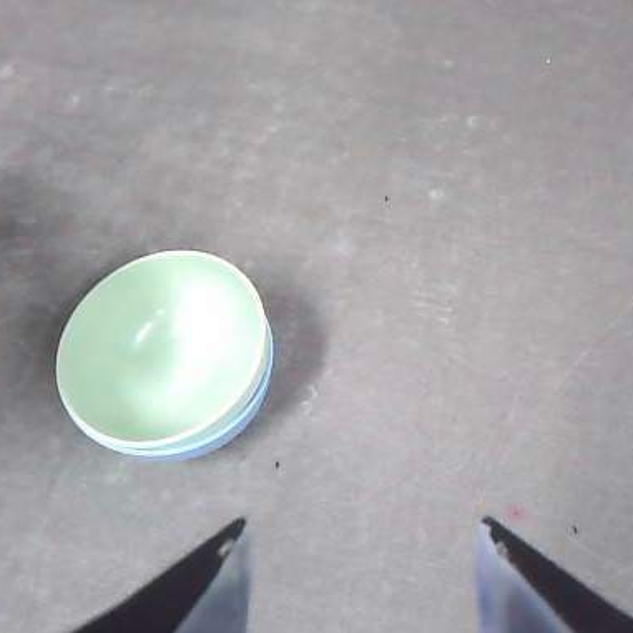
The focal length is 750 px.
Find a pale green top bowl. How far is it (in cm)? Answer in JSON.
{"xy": [161, 344], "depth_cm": 53.2}
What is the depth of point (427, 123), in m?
0.621
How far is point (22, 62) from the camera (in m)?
0.670
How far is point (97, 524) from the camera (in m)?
0.480
